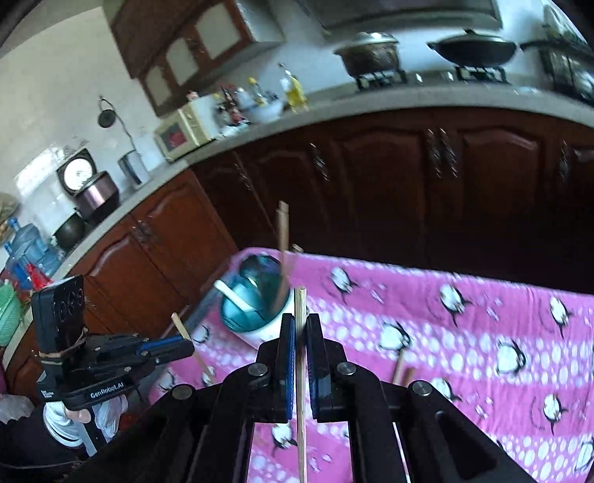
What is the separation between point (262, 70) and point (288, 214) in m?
0.941

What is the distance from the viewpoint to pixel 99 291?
0.844m

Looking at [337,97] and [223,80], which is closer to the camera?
[337,97]

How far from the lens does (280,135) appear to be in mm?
829

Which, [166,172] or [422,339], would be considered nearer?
[422,339]

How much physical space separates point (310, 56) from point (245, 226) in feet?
3.365

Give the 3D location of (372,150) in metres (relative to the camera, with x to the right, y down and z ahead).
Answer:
(0.235, -0.288, 0.704)

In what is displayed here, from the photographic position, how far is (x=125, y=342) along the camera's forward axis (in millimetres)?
191

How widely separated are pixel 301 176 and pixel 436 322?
0.739 meters

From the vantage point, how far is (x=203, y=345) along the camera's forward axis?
0.451m

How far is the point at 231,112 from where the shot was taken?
1.168 metres

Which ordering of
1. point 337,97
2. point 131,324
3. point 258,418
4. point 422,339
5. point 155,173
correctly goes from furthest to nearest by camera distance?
point 155,173 > point 131,324 > point 337,97 > point 422,339 > point 258,418

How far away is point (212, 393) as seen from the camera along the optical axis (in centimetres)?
6.5

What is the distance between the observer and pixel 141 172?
1.139 meters

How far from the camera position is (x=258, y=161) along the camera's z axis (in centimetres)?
96.9

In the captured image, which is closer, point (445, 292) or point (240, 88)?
point (445, 292)

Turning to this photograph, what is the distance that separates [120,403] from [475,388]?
395 millimetres

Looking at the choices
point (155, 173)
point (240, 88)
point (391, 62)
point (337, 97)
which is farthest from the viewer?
point (155, 173)

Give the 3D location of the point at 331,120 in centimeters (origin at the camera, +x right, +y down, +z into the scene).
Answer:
(10.8, -38.6, 69.8)

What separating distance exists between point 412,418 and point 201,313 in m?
1.469

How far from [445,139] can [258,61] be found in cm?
118.8

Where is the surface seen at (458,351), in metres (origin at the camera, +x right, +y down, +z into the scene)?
(0.231, 0.150, 0.263)

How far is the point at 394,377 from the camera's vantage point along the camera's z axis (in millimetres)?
279
